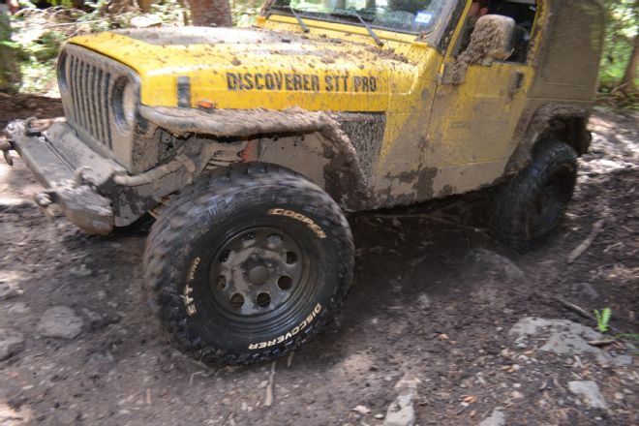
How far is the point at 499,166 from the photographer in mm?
3750

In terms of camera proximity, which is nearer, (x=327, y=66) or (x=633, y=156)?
(x=327, y=66)

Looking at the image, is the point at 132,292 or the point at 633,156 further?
the point at 633,156

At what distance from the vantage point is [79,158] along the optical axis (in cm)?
271

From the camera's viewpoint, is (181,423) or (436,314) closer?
(181,423)

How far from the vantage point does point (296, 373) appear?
8.84 ft

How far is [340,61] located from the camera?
9.23 ft

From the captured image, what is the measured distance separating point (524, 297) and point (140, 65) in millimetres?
2678

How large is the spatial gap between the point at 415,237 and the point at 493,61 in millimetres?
1554

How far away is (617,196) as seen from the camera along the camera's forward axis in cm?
489

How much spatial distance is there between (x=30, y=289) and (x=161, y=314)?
126cm

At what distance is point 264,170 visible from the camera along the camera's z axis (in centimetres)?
259

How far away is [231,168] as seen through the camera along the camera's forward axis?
2576 mm

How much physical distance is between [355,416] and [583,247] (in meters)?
2.67

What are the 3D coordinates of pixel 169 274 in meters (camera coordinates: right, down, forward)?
(-0.67, 0.27, 2.33)

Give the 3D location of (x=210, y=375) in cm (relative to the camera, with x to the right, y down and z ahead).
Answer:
(-54, 81, 262)

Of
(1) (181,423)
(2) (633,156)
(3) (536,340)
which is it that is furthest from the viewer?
(2) (633,156)

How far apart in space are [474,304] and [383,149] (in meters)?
1.20

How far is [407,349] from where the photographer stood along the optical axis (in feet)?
9.55

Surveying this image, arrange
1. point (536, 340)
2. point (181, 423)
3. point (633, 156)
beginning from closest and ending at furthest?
point (181, 423) < point (536, 340) < point (633, 156)

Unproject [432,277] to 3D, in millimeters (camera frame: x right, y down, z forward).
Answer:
(795, 454, 3697)

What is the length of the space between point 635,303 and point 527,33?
6.30 feet

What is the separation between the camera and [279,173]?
260 cm
